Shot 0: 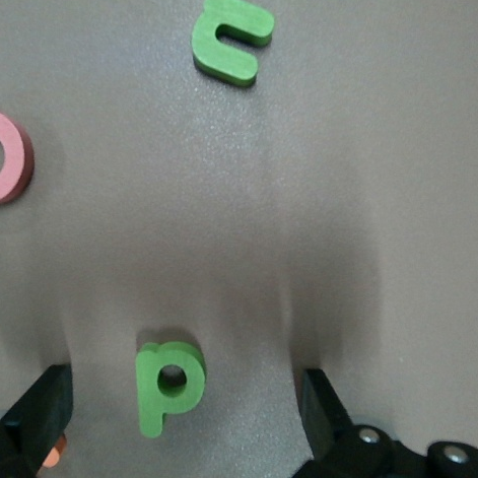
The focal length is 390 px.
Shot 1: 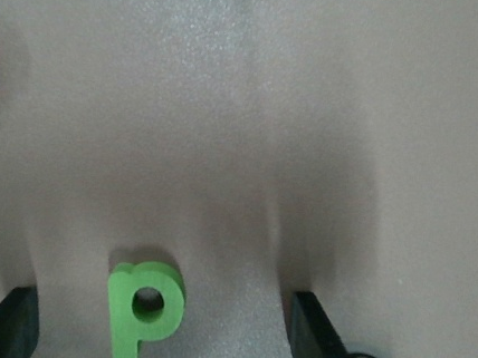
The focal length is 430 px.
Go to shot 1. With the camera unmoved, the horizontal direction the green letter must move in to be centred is right.
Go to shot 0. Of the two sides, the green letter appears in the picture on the left.
